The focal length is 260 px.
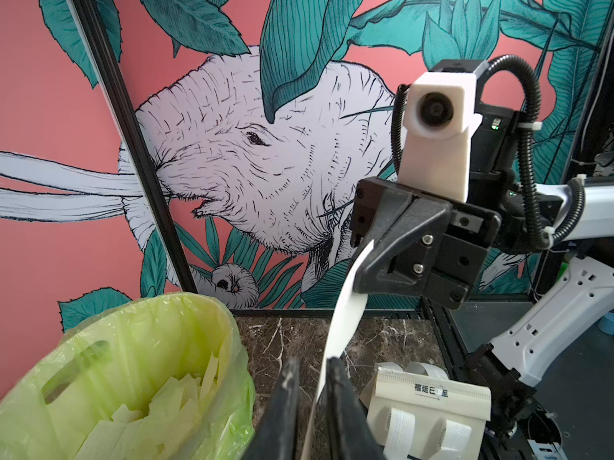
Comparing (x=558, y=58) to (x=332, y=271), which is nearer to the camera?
(x=558, y=58)

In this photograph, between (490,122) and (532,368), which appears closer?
(490,122)

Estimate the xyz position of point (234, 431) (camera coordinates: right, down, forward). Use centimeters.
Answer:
(-8.3, 21.7, 30.4)

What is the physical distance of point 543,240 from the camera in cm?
24.1

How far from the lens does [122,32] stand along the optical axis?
1.862 feet

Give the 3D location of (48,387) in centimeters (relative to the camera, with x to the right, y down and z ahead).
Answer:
(-33.5, 19.1, 34.1)

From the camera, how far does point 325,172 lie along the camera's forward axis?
0.630 metres

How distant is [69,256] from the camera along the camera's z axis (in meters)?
0.524

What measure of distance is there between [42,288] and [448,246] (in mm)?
663

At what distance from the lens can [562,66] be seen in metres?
0.481

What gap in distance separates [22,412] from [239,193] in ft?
1.671

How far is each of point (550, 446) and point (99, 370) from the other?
740 millimetres

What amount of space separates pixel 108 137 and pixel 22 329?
0.402 metres

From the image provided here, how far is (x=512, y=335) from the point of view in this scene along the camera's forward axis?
0.418m

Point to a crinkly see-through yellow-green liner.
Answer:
(137, 339)

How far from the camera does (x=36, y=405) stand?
0.326 metres

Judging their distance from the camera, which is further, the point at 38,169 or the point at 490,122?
the point at 38,169

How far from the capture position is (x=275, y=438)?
62 mm
